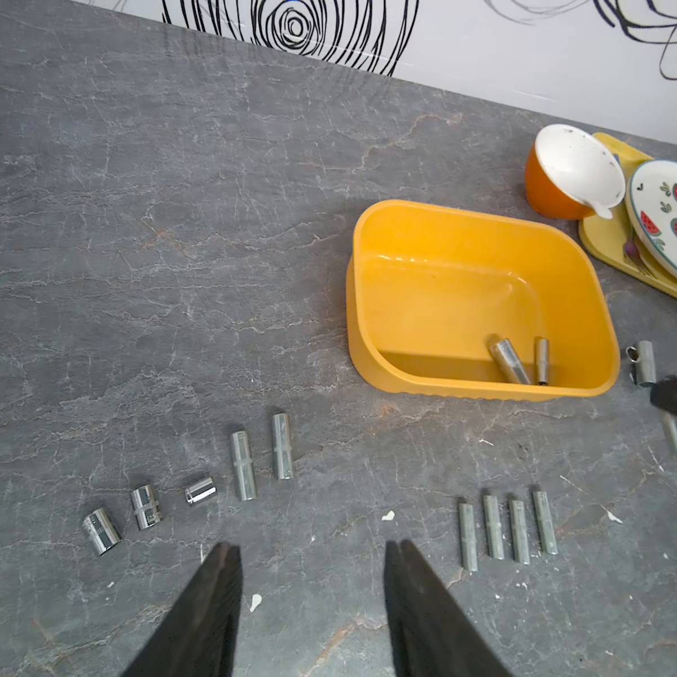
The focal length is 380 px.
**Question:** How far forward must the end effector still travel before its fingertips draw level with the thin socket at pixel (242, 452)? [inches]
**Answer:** The thin socket at pixel (242, 452): 6.4 inches.

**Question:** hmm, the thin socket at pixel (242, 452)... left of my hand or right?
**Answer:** The thin socket at pixel (242, 452)? left.

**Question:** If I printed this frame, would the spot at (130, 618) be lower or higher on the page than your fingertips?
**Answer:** The spot at (130, 618) is lower in the frame.

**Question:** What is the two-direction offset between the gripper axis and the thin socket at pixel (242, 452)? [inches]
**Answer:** Move the gripper 2.1 inches left and 4.5 inches down.

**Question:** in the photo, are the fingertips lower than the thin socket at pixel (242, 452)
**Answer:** Yes.

